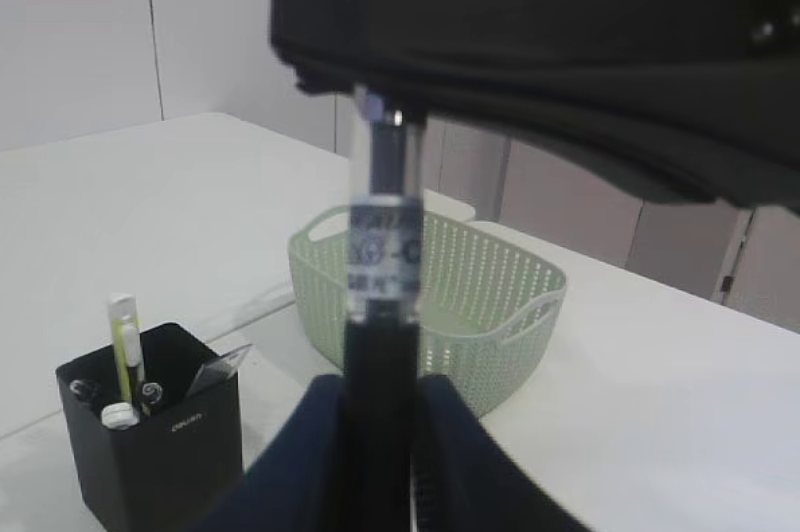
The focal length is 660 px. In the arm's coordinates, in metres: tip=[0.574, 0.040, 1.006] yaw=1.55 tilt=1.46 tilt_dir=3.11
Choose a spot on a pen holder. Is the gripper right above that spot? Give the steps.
Pen holder: pixel (149, 476)
Spot straight below the gripper: (383, 423)
Gap right in the image ≈ -0.106 m
Gap up in the image ≈ 0.163 m (measured in the arm's xy plane; from this camera angle, the point appears below the landing spot)
Image right, in the arm's axes = (cos(yaw), sin(yaw)) = (cos(1.55), sin(1.55)) = (0.021, 1.000)
Image up, in the arm's axes = (-sin(yaw), cos(yaw)) = (-1.000, 0.021)
Move = gap right × image right + gap up × image up = -0.106 × (0.021, 1.000) + 0.163 × (-1.000, 0.021) = (-0.165, -0.103) m
Goal = tip + move = (0.574, 0.040) + (-0.165, -0.103) = (0.409, -0.063) m
Length of the move = √((-0.165)² + (-0.103)²) = 0.195 m
Lined up (within 0.02 m)? 0.195 ≥ 0.02, so no
